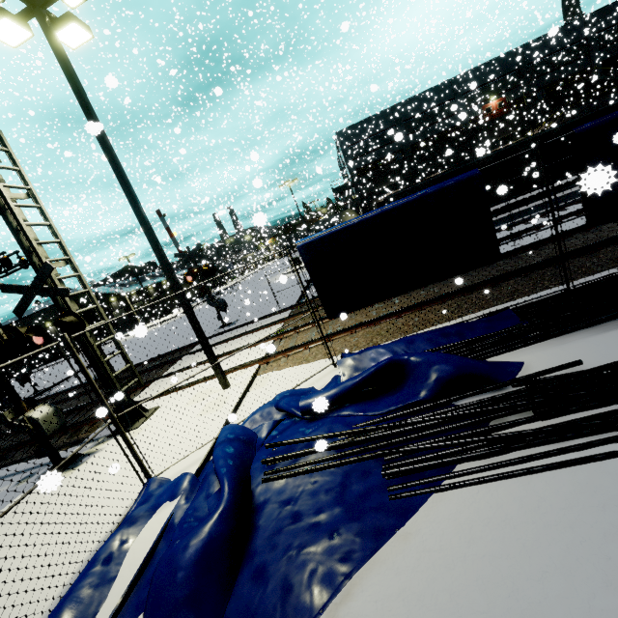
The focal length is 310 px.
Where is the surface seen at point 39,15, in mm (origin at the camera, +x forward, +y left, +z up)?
(6711, 5862, 6365)

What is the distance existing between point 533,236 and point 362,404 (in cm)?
1056

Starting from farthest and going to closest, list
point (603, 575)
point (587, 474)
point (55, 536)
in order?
point (55, 536) → point (587, 474) → point (603, 575)

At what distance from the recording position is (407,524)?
3.30 meters

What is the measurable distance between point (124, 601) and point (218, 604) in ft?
4.68

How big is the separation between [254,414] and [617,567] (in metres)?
5.42

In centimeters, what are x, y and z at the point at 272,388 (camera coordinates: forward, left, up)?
(795, 93, -205)

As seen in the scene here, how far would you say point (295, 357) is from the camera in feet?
30.2

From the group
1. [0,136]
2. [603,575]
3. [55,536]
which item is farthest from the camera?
[0,136]

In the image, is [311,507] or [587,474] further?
[311,507]

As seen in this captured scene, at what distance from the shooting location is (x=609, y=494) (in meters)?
2.86

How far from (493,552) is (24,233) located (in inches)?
412

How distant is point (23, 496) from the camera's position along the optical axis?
12.8ft

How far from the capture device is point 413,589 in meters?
2.75

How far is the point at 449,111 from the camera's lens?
137 feet

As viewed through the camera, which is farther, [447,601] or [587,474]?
[587,474]

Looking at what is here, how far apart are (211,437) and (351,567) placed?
13.6 feet

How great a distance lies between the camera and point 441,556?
9.51 feet

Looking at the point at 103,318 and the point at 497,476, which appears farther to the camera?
the point at 103,318

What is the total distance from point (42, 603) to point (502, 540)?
5.63 m

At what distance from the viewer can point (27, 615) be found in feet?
12.9

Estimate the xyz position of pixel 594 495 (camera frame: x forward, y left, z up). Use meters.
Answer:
(2.90, -2.67, -1.75)

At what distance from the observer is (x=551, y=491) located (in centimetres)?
307
